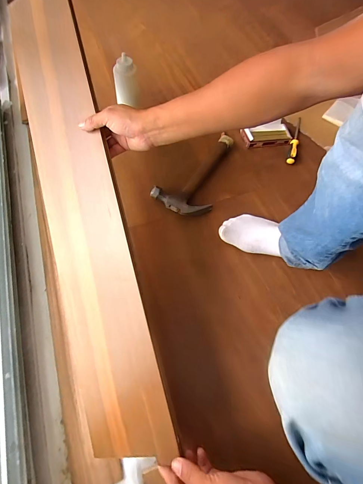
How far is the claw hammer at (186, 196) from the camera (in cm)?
73.3
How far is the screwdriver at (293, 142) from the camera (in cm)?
81.5
